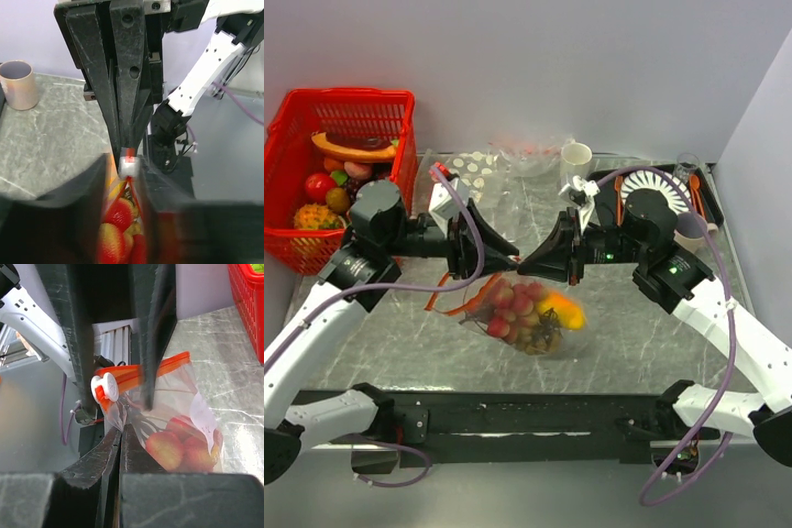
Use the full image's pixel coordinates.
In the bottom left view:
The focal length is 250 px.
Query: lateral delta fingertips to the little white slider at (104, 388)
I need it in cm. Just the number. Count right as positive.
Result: -0.9
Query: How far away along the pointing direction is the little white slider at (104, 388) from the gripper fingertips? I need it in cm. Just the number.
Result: 0.8
